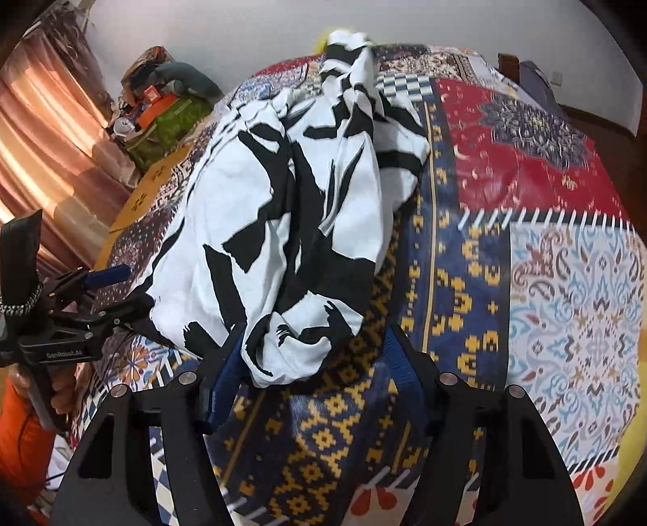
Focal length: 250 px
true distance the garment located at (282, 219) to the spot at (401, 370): 10.4cm
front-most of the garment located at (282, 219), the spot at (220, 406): The spot at (220, 406)
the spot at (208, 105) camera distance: 136.3cm
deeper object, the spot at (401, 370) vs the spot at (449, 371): The spot at (449, 371)
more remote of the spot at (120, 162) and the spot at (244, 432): The spot at (120, 162)
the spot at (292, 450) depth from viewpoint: 9.1cm
